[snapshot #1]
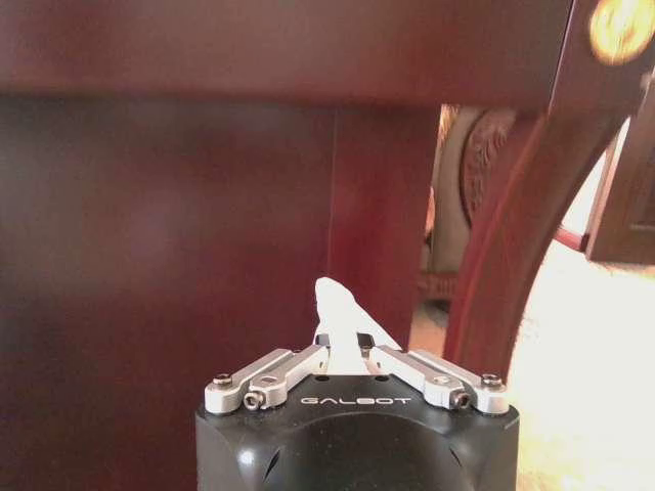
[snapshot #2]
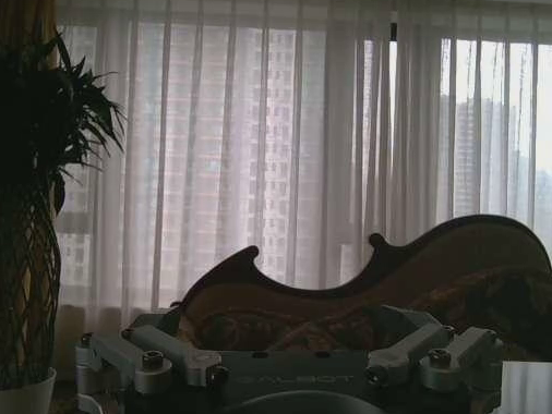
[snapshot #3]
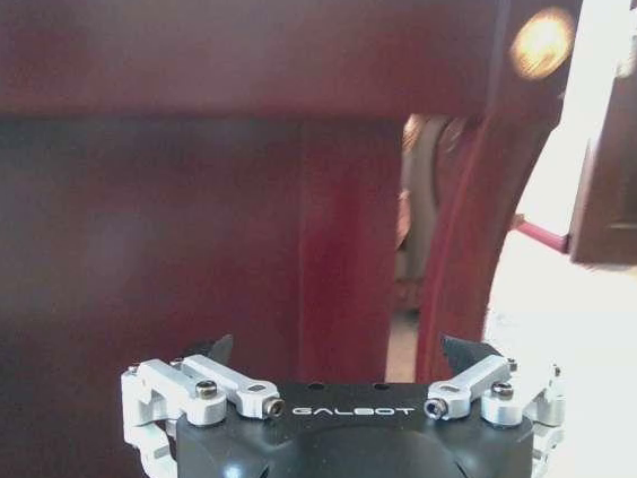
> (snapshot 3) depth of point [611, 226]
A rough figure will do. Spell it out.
one hundred eighty-six centimetres
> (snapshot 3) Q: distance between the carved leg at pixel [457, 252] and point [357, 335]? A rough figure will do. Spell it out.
forty-six centimetres
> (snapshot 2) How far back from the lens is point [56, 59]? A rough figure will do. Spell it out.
two hundred twenty-eight centimetres
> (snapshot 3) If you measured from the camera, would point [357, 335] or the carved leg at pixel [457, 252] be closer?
the carved leg at pixel [457, 252]
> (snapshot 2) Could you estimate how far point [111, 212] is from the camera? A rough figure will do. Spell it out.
two hundred thirty-nine centimetres
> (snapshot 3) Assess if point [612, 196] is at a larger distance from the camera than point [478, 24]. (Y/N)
Y
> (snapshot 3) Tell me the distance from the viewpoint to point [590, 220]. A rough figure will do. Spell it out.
one hundred eighty-six centimetres
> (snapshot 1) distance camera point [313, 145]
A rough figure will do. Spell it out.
sixty-five centimetres
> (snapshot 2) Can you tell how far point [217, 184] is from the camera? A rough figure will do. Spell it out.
two hundred forty-three centimetres
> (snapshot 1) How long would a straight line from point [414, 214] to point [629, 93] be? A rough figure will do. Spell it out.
forty-five centimetres
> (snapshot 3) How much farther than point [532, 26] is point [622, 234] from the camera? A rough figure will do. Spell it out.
one hundred fifty-one centimetres
